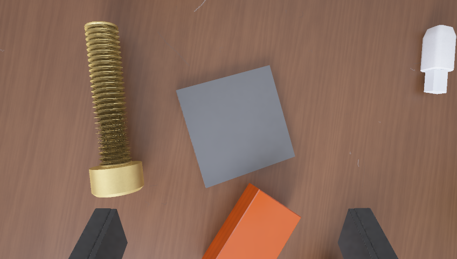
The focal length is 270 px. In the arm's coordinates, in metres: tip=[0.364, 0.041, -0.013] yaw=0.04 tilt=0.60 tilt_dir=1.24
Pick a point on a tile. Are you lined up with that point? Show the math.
Tile: at (235, 124)
Going straight down, the gripper lands at: (209, 193)
Offset right in the image ≈ 0.016 m
Offset up in the image ≈ 0.040 m
Image right, in the arm's axes = (cos(yaw), sin(yaw)) = (cos(0.04), sin(0.04)) = (0.999, 0.040)
Image up, in the arm's axes = (-sin(yaw), cos(yaw)) = (-0.040, 0.999)
Move = offset right · image right + offset up · image up = 0.016 · (0.999, 0.040) + 0.040 · (-0.040, 0.999) = (0.014, 0.041) m
New position = tip + move = (0.364, 0.041) + (0.014, 0.041) = (0.378, 0.082) m
Length of the move = √(0.014² + 0.041²) = 0.043 m
Lined up (within 0.02 m)? 0.043 ≥ 0.02, so no
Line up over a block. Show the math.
Block: at (254, 228)
Going straight down, the gripper lands at: (209, 193)
Offset right in the image ≈ 0.021 m
Offset up in the image ≈ -0.016 m
Image right, in the arm's axes = (cos(yaw), sin(yaw)) = (cos(0.04), sin(0.04)) = (0.999, 0.040)
Image up, in the arm's axes = (-sin(yaw), cos(yaw)) = (-0.040, 0.999)
Move = offset right · image right + offset up · image up = 0.021 · (0.999, 0.040) + (-0.016) · (-0.040, 0.999) = (0.022, -0.015) m
New position = tip + move = (0.364, 0.041) + (0.022, -0.015) = (0.386, 0.026) m
Length of the move = √(0.022² + (-0.015)²) = 0.027 m
Lined up before the move (within 0.02 m)? 0.027 ≥ 0.02, so no
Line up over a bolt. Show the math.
Bolt: at (109, 110)
Going straight down, the gripper lands at: (209, 193)
Offset right in the image ≈ -0.051 m
Offset up in the image ≈ 0.047 m
Image right, in the arm's axes = (cos(yaw), sin(yaw)) = (cos(0.04), sin(0.04)) = (0.999, 0.040)
Image up, in the arm's axes = (-sin(yaw), cos(yaw)) = (-0.040, 0.999)
Move = offset right · image right + offset up · image up = -0.051 · (0.999, 0.040) + 0.047 · (-0.040, 0.999) = (-0.053, 0.045) m
New position = tip + move = (0.364, 0.041) + (-0.053, 0.045) = (0.311, 0.086) m
Length of the move = √((-0.053)² + 0.045²) = 0.070 m
Lined up before the move (within 0.02 m)? 0.070 ≥ 0.02, so no
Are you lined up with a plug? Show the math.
Plug: at (437, 58)
Going straight down, the gripper lands at: (209, 193)
Offset right in the image ≈ 0.152 m
Offset up in the image ≈ 0.084 m
Image right, in the arm's axes = (cos(yaw), sin(yaw)) = (cos(0.04), sin(0.04)) = (0.999, 0.040)
Image up, in the arm's axes = (-sin(yaw), cos(yaw)) = (-0.040, 0.999)
Move = offset right · image right + offset up · image up = 0.152 · (0.999, 0.040) + 0.084 · (-0.040, 0.999) = (0.148, 0.090) m
New position = tip + move = (0.364, 0.041) + (0.148, 0.090) = (0.512, 0.131) m
Length of the move = √(0.148² + 0.090²) = 0.173 m
Lined up (within 0.02 m)? 0.173 ≥ 0.02, so no
